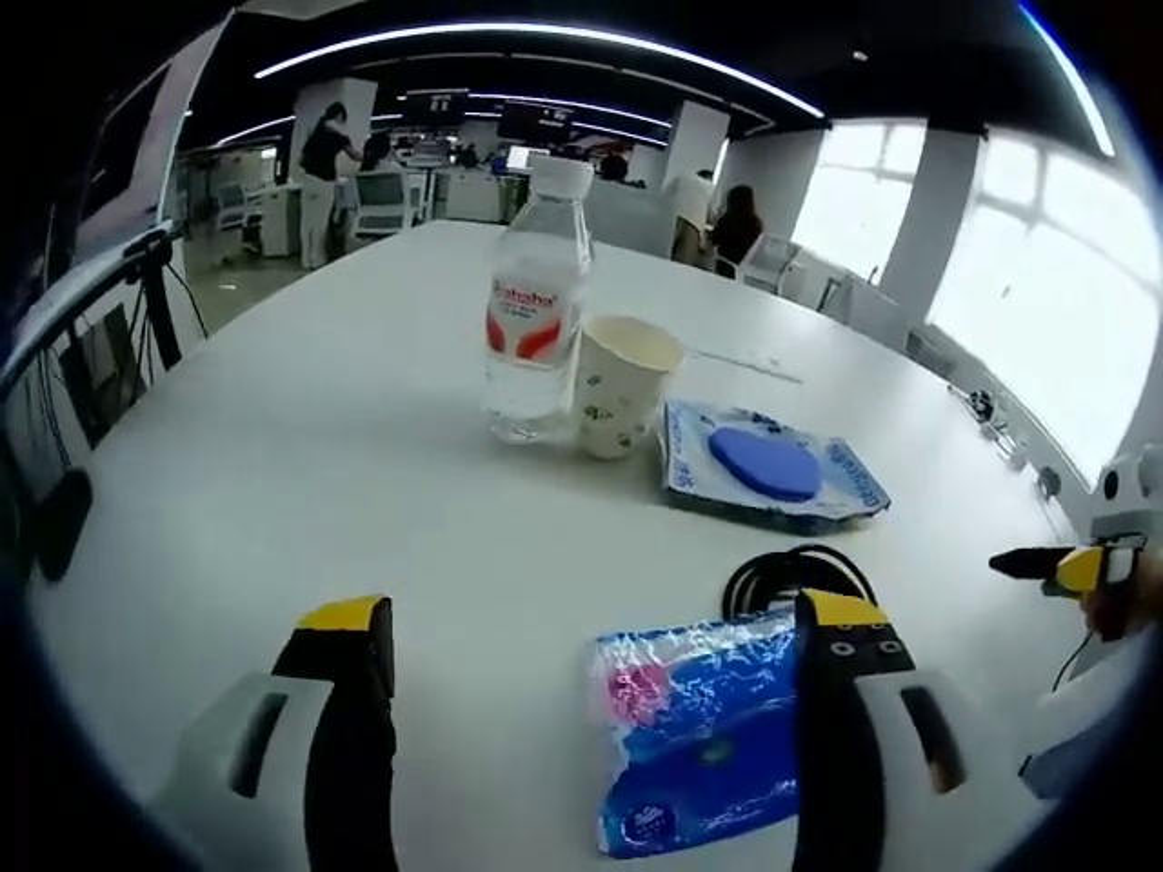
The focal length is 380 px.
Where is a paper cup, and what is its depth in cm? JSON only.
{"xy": [624, 384], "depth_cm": 21.5}
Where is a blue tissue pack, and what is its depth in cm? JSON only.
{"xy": [700, 736], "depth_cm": 10.7}
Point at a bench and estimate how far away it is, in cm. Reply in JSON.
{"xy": [273, 473], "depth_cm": 17.8}
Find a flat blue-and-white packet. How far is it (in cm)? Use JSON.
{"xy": [767, 469], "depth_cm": 27.0}
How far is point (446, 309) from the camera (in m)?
0.401
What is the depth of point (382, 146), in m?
1.752
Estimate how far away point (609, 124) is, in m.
4.358
